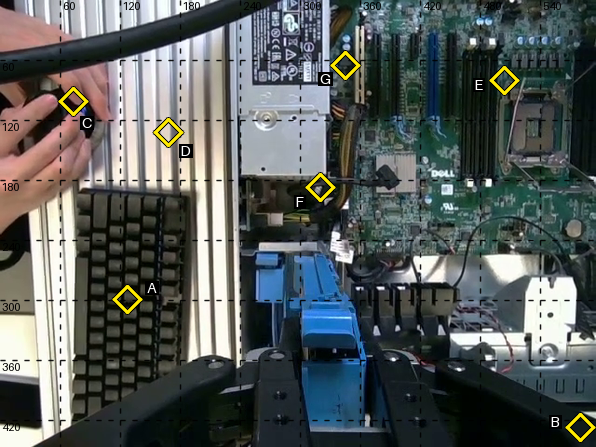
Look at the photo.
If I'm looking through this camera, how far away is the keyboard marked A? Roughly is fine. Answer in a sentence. It's 416 millimetres away.
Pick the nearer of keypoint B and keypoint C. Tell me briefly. Closer: keypoint B
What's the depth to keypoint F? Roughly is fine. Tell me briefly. About 422 millimetres.
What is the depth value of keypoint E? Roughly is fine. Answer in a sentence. It's roughly 406 millimetres from the lens.
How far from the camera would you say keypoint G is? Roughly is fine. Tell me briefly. 402 millimetres.
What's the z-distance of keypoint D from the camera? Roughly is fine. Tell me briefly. Around 433 millimetres.
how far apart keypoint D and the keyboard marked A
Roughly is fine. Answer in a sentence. I get 200 millimetres.
